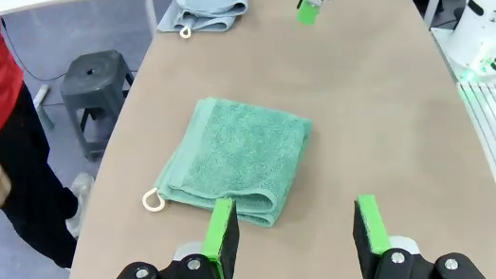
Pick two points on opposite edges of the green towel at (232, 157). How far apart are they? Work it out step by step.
Physical size ≈ 17.5 cm
Edge pixels: (180, 143), (295, 175)
Size in pixels = √((295 - 180)² + (175 - 143)²) = 119 px
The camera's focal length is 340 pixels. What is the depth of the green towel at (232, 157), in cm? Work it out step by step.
Distance = focal length × physical size / size in pixels = 340 × 17.5 / 119 = 50.0 cm
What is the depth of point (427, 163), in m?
0.489
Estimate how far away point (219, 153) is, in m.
0.478
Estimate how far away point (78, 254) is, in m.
0.362
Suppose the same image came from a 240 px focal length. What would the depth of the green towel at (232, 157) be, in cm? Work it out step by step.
Distance = focal length × physical size / size in pixels = 240 × 17.5 / 119 = 35.3 cm
